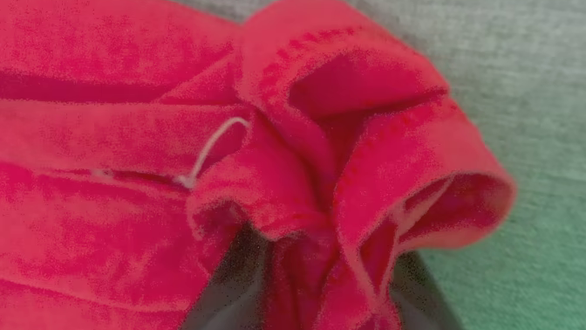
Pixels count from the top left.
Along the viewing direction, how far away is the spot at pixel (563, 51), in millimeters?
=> Approx. 78 mm
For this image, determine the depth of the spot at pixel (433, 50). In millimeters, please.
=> Approx. 83 mm
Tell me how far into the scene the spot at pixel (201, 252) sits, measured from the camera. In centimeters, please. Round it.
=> Approx. 9 cm
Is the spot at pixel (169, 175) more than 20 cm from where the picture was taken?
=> No
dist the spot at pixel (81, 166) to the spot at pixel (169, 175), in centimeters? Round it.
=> Approx. 2 cm
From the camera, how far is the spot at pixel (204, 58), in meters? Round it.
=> Approx. 0.09 m
